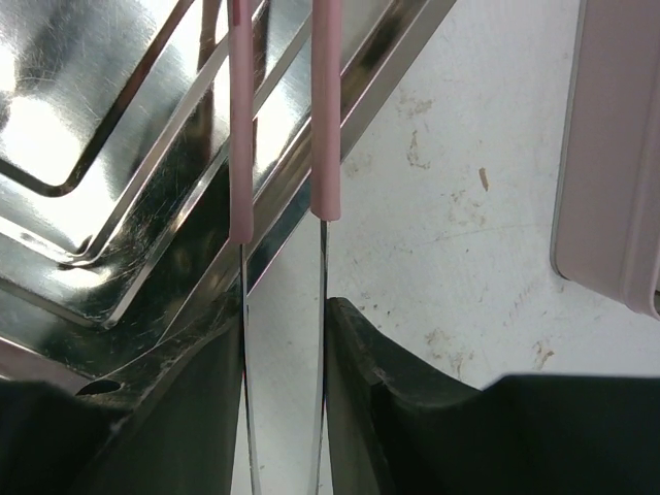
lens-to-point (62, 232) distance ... 17.7 cm.
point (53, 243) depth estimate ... 17.7 cm.
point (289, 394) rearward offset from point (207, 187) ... 4.5 cm.
